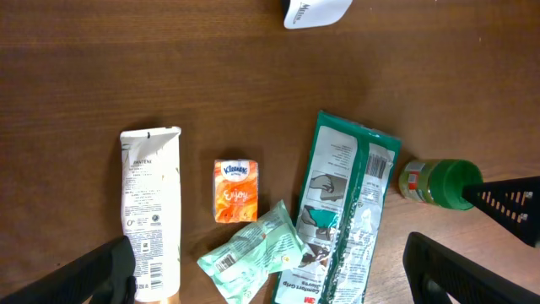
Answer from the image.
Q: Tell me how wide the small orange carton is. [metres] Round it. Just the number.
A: 0.05
